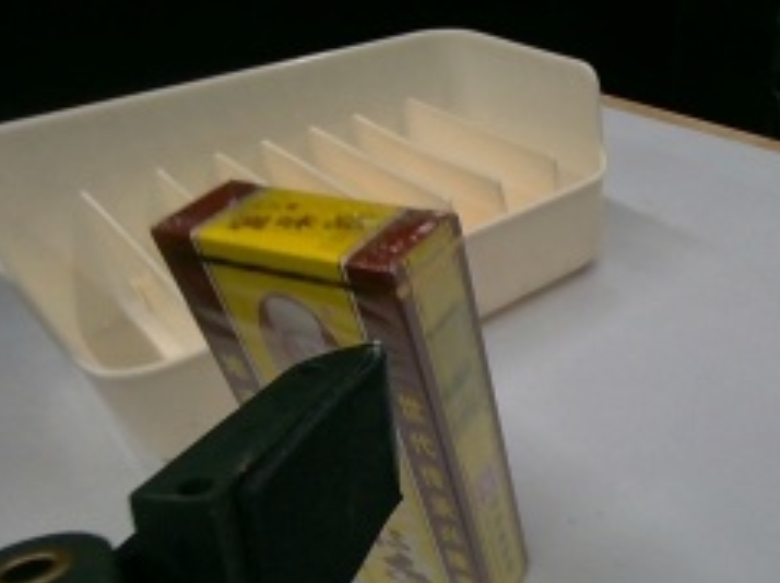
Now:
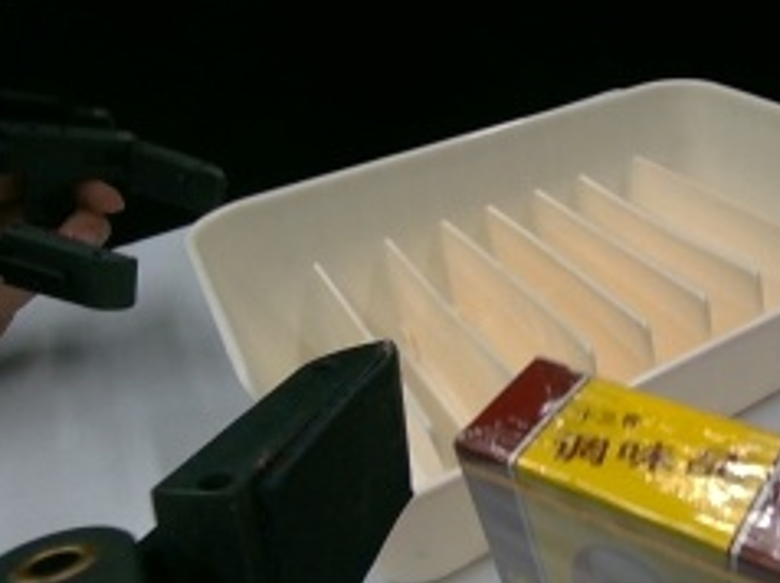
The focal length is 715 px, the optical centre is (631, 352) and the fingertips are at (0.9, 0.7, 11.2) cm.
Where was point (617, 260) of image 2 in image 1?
[381, 179]
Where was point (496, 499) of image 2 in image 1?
[195, 280]
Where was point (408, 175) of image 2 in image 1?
[175, 109]
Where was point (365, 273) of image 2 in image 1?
[139, 200]
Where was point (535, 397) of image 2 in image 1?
[223, 203]
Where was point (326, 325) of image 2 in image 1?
[101, 253]
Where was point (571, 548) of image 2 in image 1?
[254, 306]
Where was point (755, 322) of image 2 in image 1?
[495, 220]
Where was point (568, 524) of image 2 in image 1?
[244, 282]
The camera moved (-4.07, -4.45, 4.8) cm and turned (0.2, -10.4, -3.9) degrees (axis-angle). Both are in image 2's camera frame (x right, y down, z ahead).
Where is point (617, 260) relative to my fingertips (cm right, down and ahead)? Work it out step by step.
Match in image 1: (381, 179)
Lens distortion: small
Without the rotation = (381, 179) rotated by (-0.2, 10.4, 3.9) degrees = (531, 177)
Shift in x = 531 − 617 = -86 px
Pixels from centre = 531 − 631 = -100 px
Depth = (focal length × move right − pixels from centre × move ahead) / shift = (715 × (-4.07) − (-100) × 4.8) / (-86) = (-2910.05 − (-480)) / (-86) = -2430.05 / (-86) = 28.3 cm
Right of the camera = (x − centre x) × depth / focal length = (617 − 631) × 28.3 / 715 = -0.6 cm
Down from the camera = (y − centre y) × depth / focal length = (260 − 352) × 28.3 / 715 = -3.6 cm
From the fingertips = (right, down, depth) − fingertips = (-0.6, -3.6, 28.3) − (0.9, 0.7, 11.2) = (-1.5, -4.3, 17.1) cm
Between the fingers? no
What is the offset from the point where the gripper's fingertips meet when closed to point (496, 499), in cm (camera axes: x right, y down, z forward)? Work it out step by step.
Match in image 1: (195, 280)
Lens distortion: small
Without the rotation = (195, 280) rotated by (-0.2, 10.4, 3.9) degrees = (362, 266)
Shift in y = 266 − 499 = -233 px
Pixels from centre = 266 − 352 = -86 px
Depth = (focal length × move down − pixels from centre × move ahead) / shift = (715 × (-4.45) − (-86) × 4.8) / (-233) = (-3181.75 − (-412.8)) / (-233) = -2768.95 / (-233) = 11.9 cm
Right of the camera = (x − centre x) × depth / focal length = (496 − 631) × 11.9 / 715 = -2.2 cm
Down from the camera = (y − centre y) × depth / focal length = (499 − 352) × 11.9 / 715 = 2.4 cm
From the fingertips = (right, down, depth) − fingertips = (-2.2, 2.4, 11.9) − (0.9, 0.7, 11.2) = (-3.1, 1.7, 0.7) cm
Between the fingers? no
